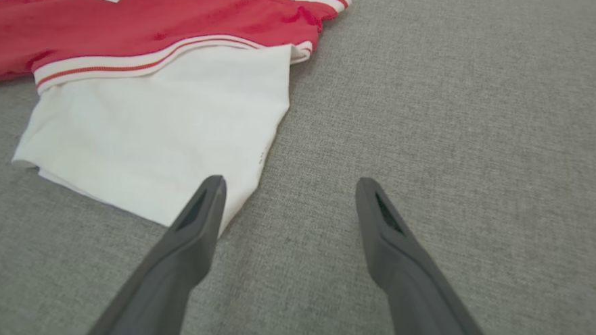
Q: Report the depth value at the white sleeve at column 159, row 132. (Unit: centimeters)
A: The depth is 16.4 cm.
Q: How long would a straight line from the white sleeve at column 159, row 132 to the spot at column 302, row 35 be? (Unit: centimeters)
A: It comes to 9.8 cm.
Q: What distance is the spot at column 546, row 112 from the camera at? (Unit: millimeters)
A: Estimated at 161 mm.
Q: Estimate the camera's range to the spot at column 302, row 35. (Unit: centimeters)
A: 19.4 cm, roughly.
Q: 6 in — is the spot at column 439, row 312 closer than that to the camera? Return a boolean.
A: True
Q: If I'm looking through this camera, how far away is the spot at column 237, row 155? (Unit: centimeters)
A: 15.4 cm or so.
